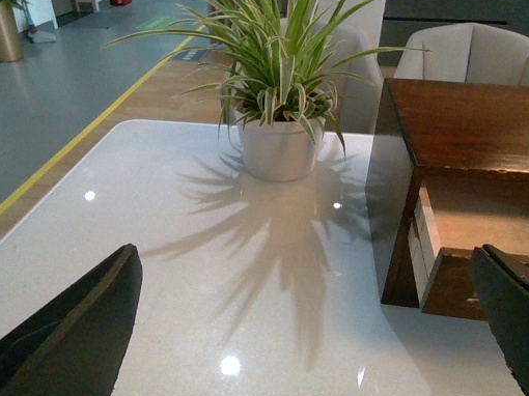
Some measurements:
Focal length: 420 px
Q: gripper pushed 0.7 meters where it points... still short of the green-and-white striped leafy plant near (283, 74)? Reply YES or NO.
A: NO
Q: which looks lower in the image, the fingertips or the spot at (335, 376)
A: the spot at (335, 376)
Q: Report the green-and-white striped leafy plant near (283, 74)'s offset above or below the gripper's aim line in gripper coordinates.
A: 0.073 meters down
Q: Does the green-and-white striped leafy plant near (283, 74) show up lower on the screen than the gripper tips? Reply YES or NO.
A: NO
